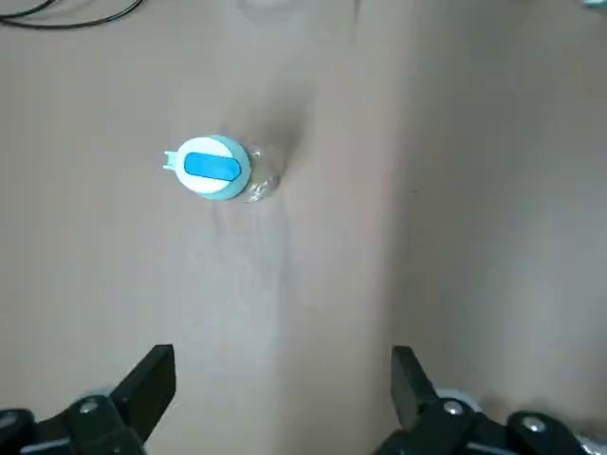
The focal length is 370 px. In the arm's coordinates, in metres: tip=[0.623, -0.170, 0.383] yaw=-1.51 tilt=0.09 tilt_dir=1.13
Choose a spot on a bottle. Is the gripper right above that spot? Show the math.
Bottle: at (215, 166)
Going straight down, the gripper lands at: (323, 244)
Offset right in the picture ≈ -0.093 m
Offset up in the picture ≈ 0.096 m
Picture right, in the arm's axes = (cos(yaw), sin(yaw)) = (cos(-1.51), sin(-1.51)) = (0.061, -0.998)
Picture up, in the arm's axes = (-sin(yaw), cos(yaw)) = (0.998, 0.061)
Move = offset right × picture right + offset up × picture up = -0.093 × (0.061, -0.998) + 0.096 × (0.998, 0.061) = (0.090, 0.099) m
Target = tip + move = (0.623, -0.170) + (0.090, 0.099) = (0.713, -0.071) m
Distance to move = √(0.090² + 0.099²) = 0.134 m
Lined up (within 0.02 m)? 0.134 ≥ 0.02, so no
